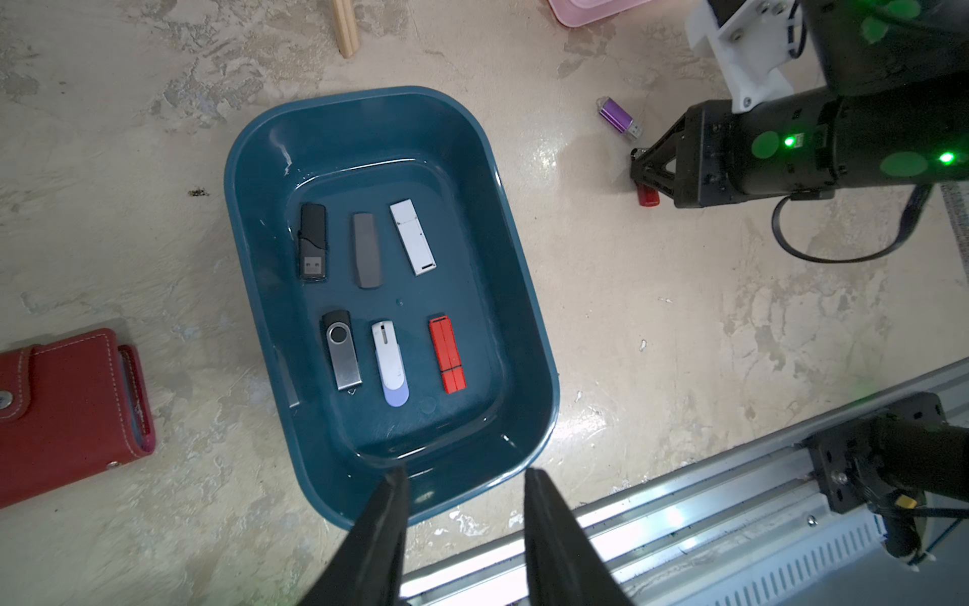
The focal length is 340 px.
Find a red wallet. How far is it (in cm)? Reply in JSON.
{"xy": [68, 409], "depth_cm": 19.8}
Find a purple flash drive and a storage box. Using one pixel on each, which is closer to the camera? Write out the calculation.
Purple flash drive: pixel (619, 116), depth ≈ 33.3 cm
Storage box: pixel (246, 219), depth ≈ 19.9 cm
Compare the depths: 19.9 < 33.3
Closer: storage box
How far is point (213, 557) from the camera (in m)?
0.221
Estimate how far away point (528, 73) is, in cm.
32.3
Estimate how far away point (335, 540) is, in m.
0.238
